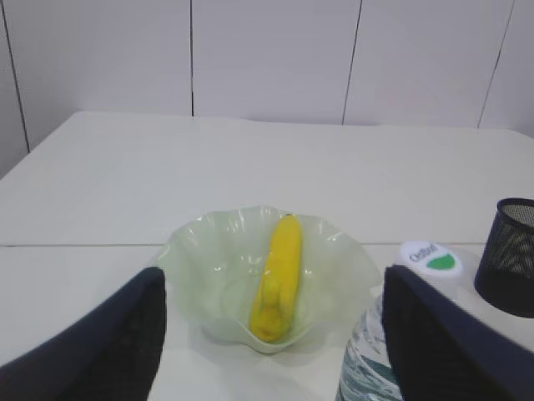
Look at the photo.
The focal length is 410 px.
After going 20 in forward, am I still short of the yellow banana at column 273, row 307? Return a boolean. False
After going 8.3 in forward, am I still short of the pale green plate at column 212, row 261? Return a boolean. True
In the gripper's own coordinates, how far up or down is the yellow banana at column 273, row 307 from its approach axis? Down 4.9 in
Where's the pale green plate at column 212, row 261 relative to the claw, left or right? left
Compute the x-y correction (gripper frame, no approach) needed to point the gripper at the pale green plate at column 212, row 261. Left 2.6 in; down 6.5 in
